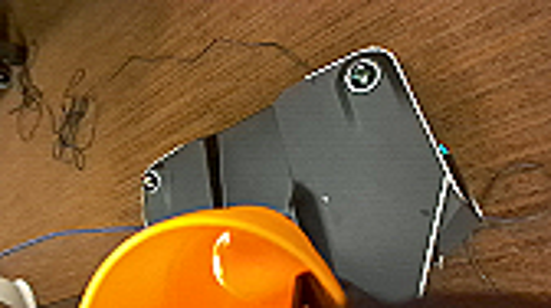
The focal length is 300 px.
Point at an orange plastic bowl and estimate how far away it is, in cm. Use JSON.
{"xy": [250, 253], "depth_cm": 16.5}
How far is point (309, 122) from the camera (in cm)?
52.9
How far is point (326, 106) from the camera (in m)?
0.518
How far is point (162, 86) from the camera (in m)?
1.040
